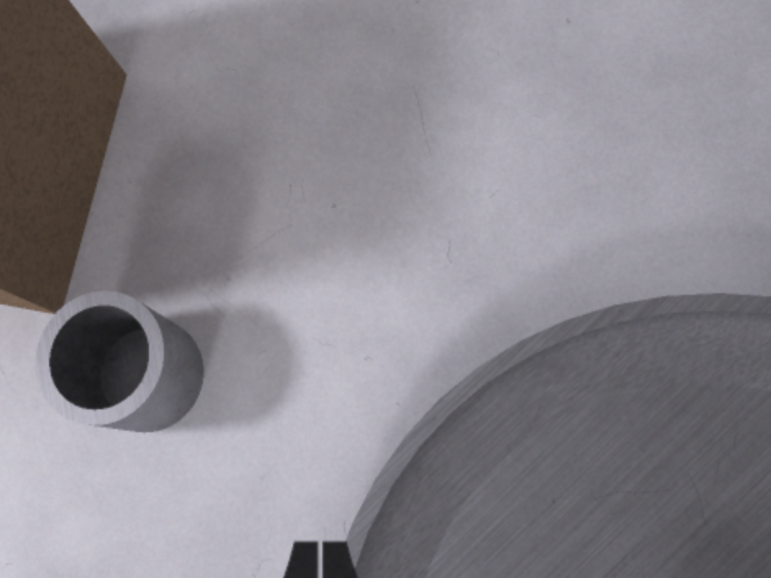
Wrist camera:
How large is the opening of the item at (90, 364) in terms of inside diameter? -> 3 cm
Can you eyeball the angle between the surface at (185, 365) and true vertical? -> 1 deg
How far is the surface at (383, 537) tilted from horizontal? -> 35 deg
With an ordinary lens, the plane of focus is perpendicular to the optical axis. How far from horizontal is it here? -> 14 deg
